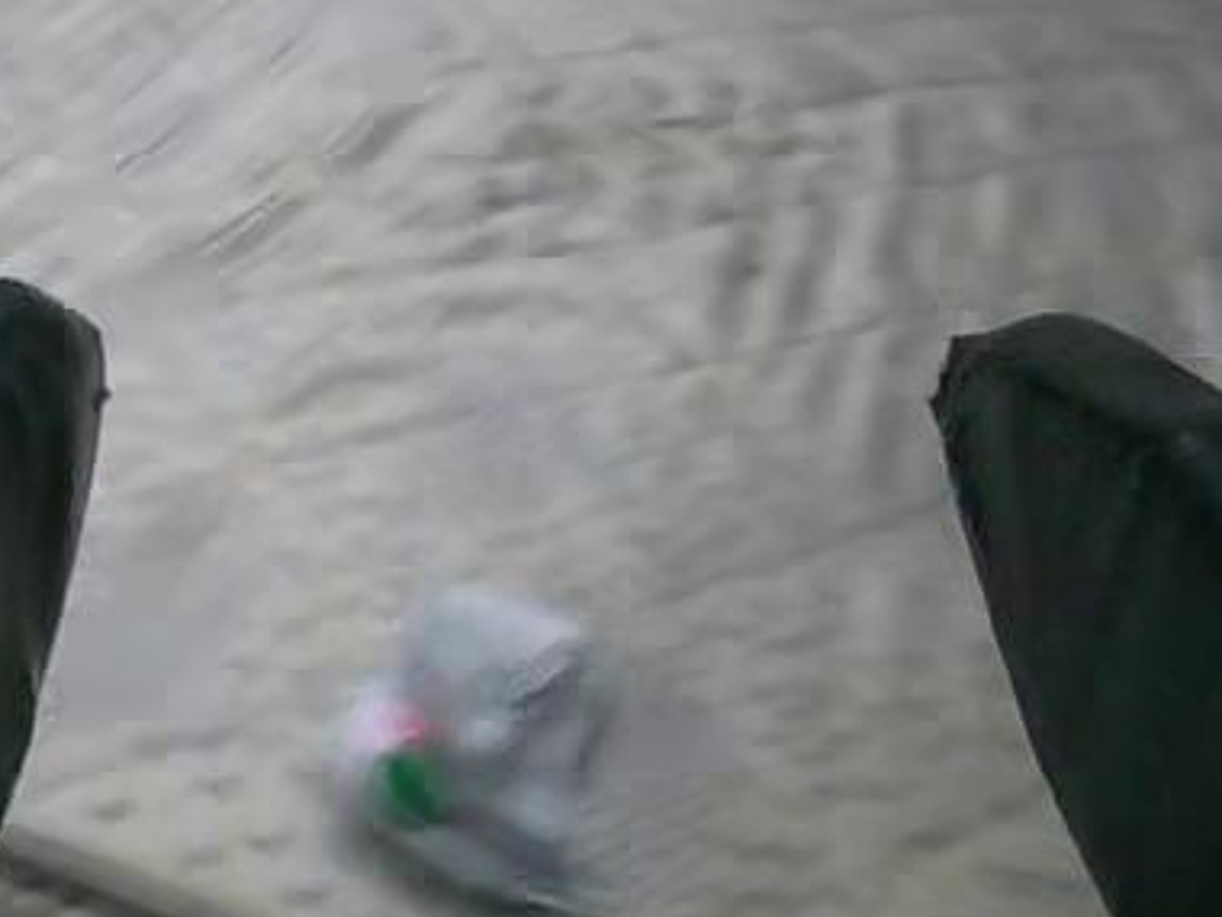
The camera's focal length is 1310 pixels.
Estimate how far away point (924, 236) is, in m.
0.608
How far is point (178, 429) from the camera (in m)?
0.457
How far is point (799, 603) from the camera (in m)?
0.405
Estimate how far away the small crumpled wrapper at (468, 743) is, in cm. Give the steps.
Physical size ≈ 8.2 cm
Opposite edges: (450, 879), (490, 589)
Apparent size = √((490 − 450)² + (879 − 589)²) = 293 px
Distance = focal length × physical size / apparent size = 1310 × 8.2 / 293 = 36.7 cm
